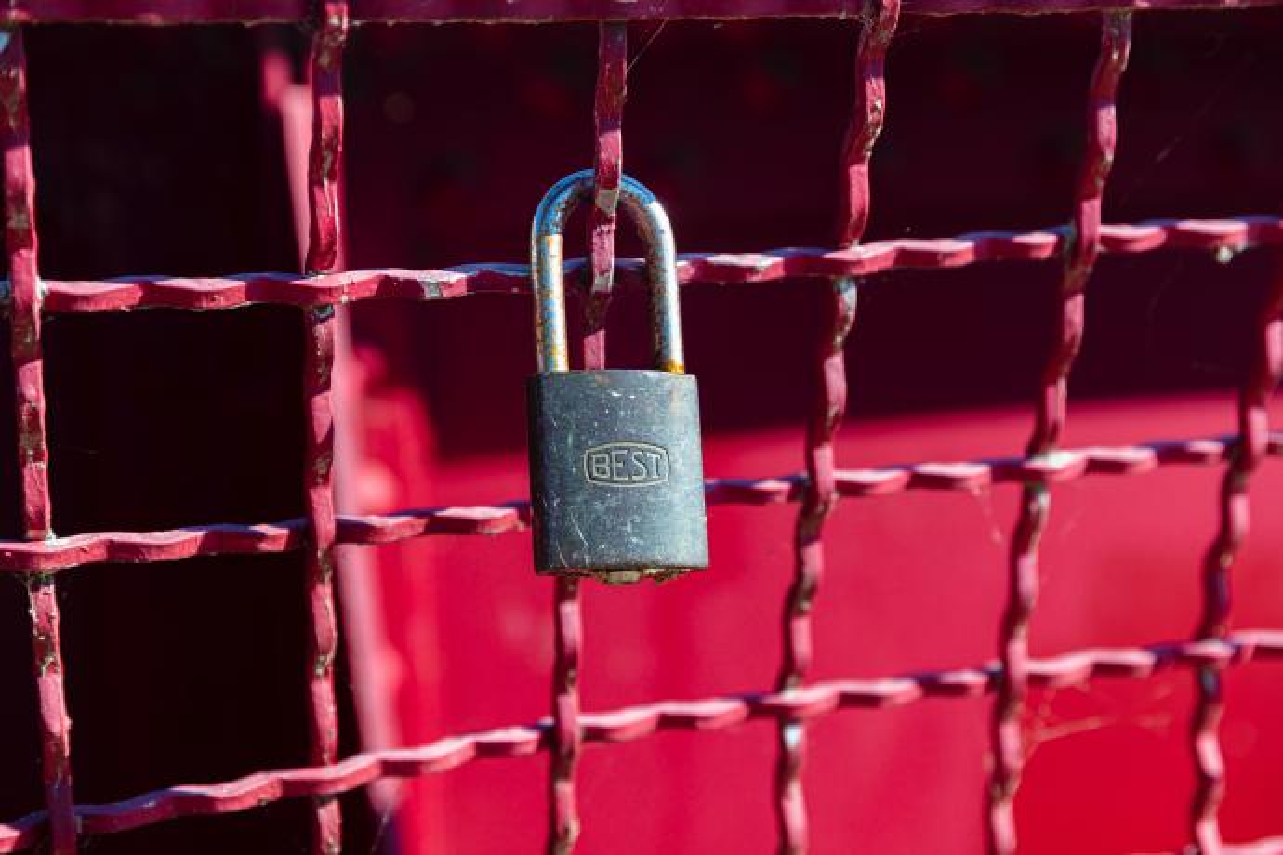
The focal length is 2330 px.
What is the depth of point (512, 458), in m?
0.671
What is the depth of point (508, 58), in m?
0.654
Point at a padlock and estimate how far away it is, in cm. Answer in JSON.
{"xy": [612, 420], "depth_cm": 50.9}
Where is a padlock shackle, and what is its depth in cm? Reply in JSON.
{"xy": [556, 272], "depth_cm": 52.2}
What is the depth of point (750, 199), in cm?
67.9
